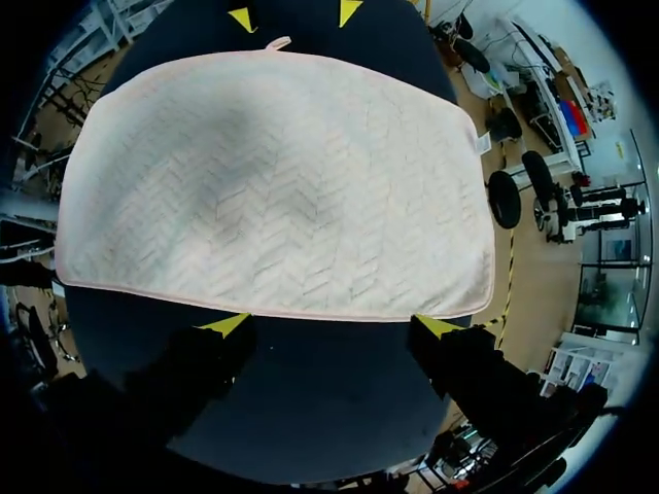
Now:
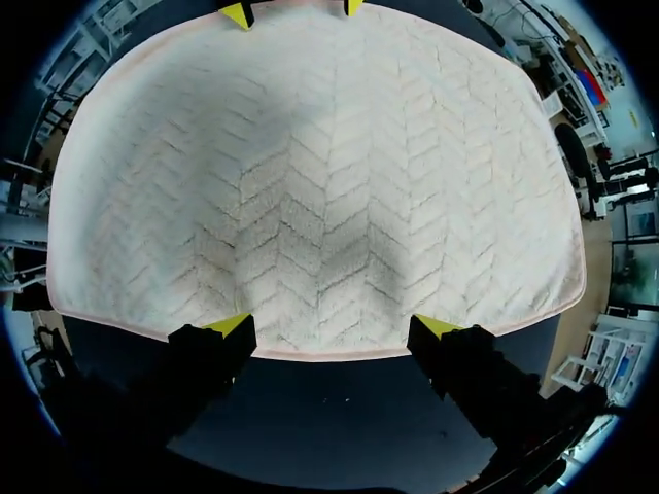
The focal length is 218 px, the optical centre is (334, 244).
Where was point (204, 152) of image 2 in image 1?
[194, 183]
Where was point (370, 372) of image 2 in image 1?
[284, 330]
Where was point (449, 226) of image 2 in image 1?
[341, 243]
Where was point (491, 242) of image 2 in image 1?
[377, 255]
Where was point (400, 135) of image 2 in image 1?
[316, 181]
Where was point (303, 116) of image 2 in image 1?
[256, 166]
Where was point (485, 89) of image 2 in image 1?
[408, 134]
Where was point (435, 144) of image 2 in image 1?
[341, 187]
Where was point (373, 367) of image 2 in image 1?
[286, 327]
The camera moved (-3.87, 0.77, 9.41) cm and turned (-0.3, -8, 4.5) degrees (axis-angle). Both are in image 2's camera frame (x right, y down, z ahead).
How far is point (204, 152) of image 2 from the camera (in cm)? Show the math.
Same point in image 1: (194, 183)
Lens distortion: too large to triangulate
Depth by eye ≈ 12.6 cm
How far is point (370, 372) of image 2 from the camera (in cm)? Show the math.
Same point in image 1: (284, 330)
Lens distortion: too large to triangulate
Depth by eye ≈ 12.5 cm
